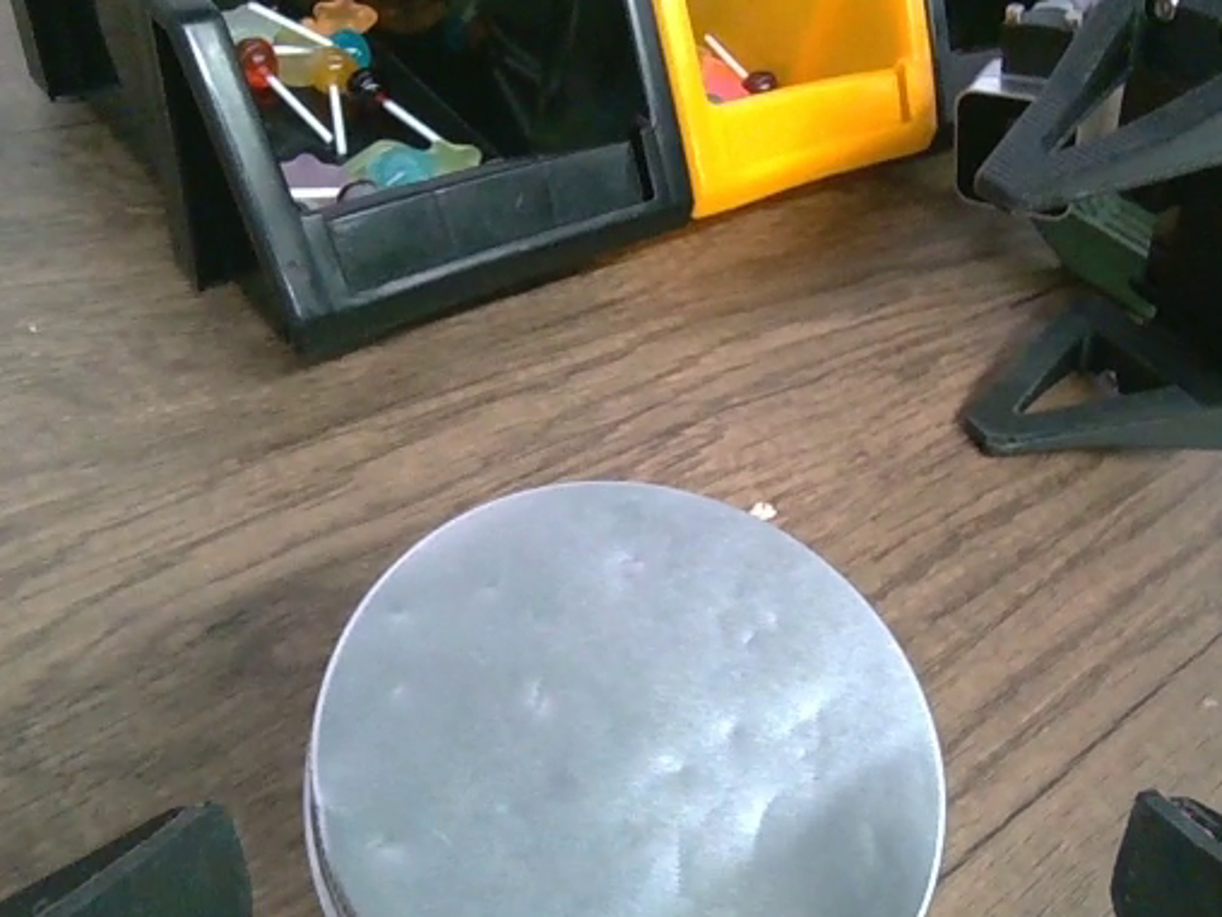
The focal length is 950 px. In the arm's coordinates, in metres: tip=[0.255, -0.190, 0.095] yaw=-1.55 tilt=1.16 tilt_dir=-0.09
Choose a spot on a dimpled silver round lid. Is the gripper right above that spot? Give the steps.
Dimpled silver round lid: pixel (626, 773)
Going straight down, the gripper lands at: (647, 912)
Error right in the image ≈ -0.004 m
Error up in the image ≈ 0.016 m
Image right, in the arm's axes = (cos(yaw), sin(yaw)) = (cos(-1.55), sin(-1.55)) = (0.021, -1.000)
Image up, in the arm's axes = (-sin(yaw), cos(yaw)) = (1.000, 0.021)
Move = error right × image right + error up × image up = -0.004 × (0.021, -1.000) + 0.016 × (1.000, 0.021) = (0.016, 0.004) m
Goal = tip + move = (0.255, -0.190) + (0.016, 0.004) = (0.271, -0.186) m
Distance to move = √(0.016² + 0.004²) = 0.016 m
Lined up (within 0.02 m)? 0.016 < 0.02, so yes
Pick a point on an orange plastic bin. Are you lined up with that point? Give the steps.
Orange plastic bin: pixel (823, 10)
Going straight down, the gripper lands at: (647, 912)
Error right in the image ≈ 0.061 m
Error up in the image ≈ 0.321 m
Image right, in the arm's axes = (cos(yaw), sin(yaw)) = (cos(-1.55), sin(-1.55)) = (0.021, -1.000)
Image up, in the arm's axes = (-sin(yaw), cos(yaw)) = (1.000, 0.021)
Move = error right × image right + error up × image up = 0.061 × (0.021, -1.000) + 0.321 × (1.000, 0.021) = (0.322, -0.054) m
Goal = tip + move = (0.255, -0.190) + (0.322, -0.054) = (0.577, -0.244) m
Distance to move = √(0.322² + (-0.054)²) = 0.326 m
Lined up (within 0.02 m)? 0.326 ≥ 0.02, so no
